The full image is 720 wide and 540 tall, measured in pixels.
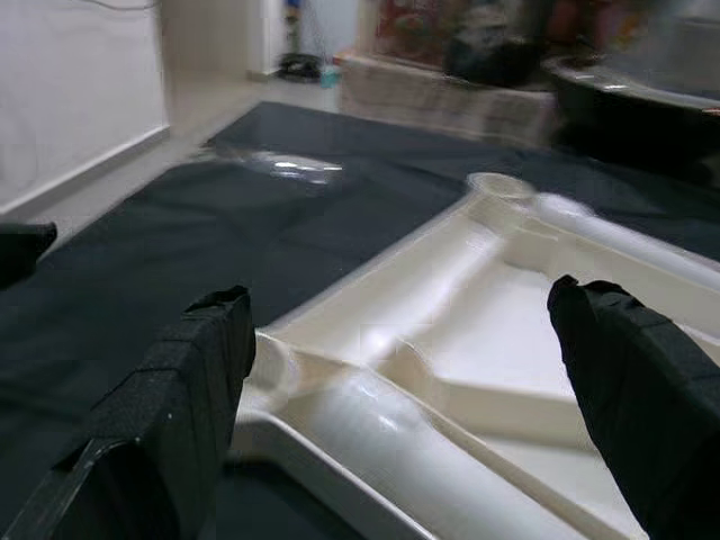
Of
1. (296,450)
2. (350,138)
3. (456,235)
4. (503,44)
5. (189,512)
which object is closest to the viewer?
(189,512)

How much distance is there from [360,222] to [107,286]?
0.20 m

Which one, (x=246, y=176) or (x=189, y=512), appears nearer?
(x=189, y=512)

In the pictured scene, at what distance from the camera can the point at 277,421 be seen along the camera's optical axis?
188 millimetres

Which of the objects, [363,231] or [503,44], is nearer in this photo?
[363,231]

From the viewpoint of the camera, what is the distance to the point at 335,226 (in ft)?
1.24

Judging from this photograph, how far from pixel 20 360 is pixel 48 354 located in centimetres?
1.2

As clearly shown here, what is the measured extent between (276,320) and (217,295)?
0.585 ft

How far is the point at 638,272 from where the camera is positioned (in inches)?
13.44

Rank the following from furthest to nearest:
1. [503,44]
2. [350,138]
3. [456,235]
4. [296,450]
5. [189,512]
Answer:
1. [503,44]
2. [350,138]
3. [456,235]
4. [296,450]
5. [189,512]

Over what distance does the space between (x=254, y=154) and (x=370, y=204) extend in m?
0.15

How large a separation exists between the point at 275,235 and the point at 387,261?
0.327 feet

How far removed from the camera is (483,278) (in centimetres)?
31.2

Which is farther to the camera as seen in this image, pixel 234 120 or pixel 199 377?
pixel 234 120

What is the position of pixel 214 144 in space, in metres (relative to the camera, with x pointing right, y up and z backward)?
(-0.157, 0.128, -0.484)

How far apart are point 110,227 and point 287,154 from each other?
207mm

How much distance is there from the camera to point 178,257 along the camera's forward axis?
31.6 cm

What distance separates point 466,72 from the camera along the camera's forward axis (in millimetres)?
984

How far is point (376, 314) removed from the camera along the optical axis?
273 mm

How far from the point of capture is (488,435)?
0.694ft

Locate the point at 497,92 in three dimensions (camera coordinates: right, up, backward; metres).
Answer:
(0.298, 0.375, -0.991)

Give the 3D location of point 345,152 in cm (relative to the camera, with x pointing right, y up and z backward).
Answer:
(-1.8, 12.7, -51.5)

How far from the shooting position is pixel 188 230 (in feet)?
1.13
